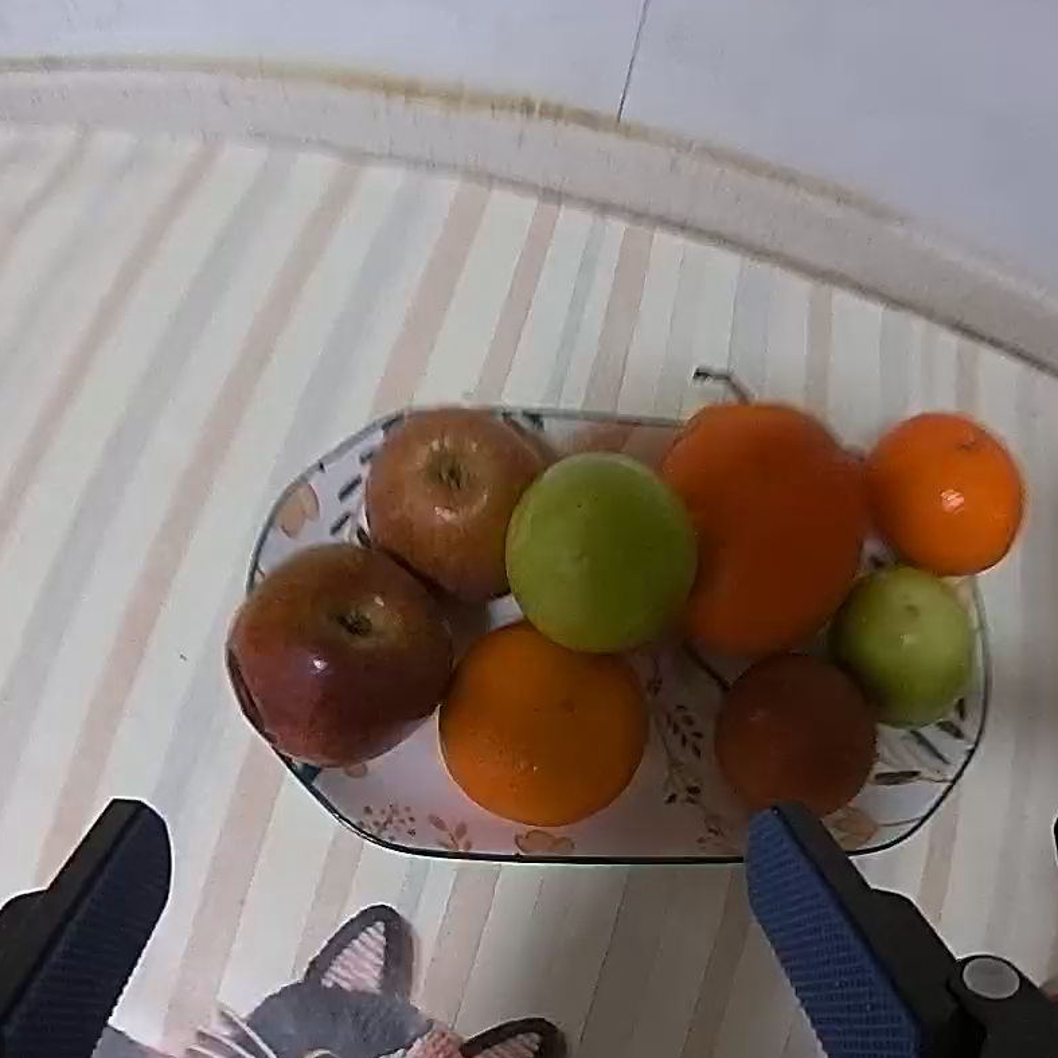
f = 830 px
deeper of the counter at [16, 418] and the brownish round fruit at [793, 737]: the counter
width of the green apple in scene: 54 millimeters
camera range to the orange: 232 millimeters
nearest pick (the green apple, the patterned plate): the green apple
